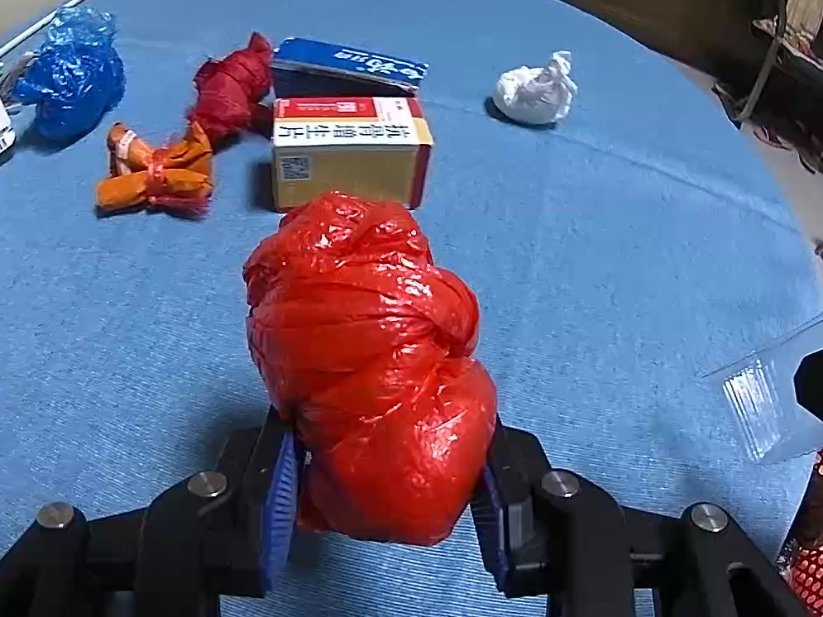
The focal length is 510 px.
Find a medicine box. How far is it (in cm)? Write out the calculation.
Position in the image: (348, 151)
Edges: (272, 154), (430, 151)
Span in the image = sqrt((430 - 272)**2 + (154 - 151)**2) = 158 px
Actual span ~ 8.0 cm
Depth = focal length * actual span / span in the image = 510 * 8.0 / 158 = 25.8 cm
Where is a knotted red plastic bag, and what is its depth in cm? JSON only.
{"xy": [368, 362], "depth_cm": 8.7}
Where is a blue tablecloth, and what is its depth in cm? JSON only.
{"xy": [625, 229], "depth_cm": 29.2}
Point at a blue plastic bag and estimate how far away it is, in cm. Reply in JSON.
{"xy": [75, 76], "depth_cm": 28.1}
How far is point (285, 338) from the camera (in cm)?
9.0
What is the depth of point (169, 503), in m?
0.070
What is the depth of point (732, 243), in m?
0.295
